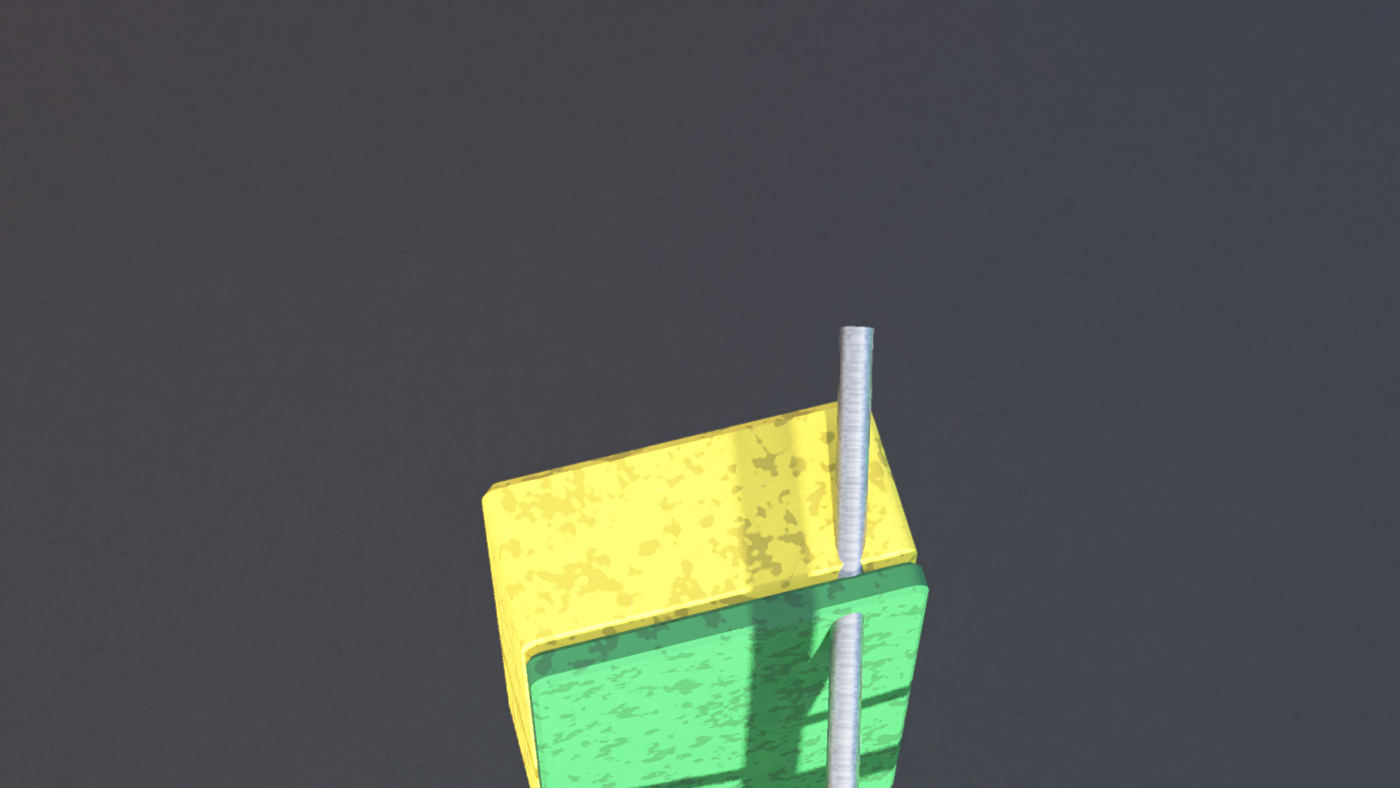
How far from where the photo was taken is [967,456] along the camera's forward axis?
1.828 metres

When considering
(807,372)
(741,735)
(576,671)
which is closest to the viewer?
(576,671)

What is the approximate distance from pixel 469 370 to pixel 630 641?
1.310 m

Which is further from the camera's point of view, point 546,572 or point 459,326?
point 459,326

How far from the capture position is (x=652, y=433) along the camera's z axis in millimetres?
1832

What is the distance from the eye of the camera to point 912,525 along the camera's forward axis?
1.809 metres

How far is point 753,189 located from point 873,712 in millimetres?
1316

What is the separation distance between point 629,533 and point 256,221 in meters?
1.365

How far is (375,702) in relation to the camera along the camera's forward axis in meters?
1.758

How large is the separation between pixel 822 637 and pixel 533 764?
0.076 meters

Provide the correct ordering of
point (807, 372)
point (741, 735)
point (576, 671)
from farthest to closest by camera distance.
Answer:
1. point (807, 372)
2. point (741, 735)
3. point (576, 671)

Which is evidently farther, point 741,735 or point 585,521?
point 741,735

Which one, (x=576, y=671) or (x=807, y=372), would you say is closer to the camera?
(x=576, y=671)

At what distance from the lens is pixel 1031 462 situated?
1.827 m

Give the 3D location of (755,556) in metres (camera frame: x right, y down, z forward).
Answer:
(0.010, 0.028, 0.552)

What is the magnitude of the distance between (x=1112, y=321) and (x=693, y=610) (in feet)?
4.408

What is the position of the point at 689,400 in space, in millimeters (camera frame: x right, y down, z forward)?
(-6, 4, 1841)

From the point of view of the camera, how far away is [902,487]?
181.9cm

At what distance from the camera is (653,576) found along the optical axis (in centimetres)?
55.0

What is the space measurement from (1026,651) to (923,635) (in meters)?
0.058

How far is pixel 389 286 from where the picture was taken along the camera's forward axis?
1.871 metres

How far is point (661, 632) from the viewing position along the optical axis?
54.6cm

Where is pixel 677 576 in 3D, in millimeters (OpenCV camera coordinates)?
(-4, 31, 550)
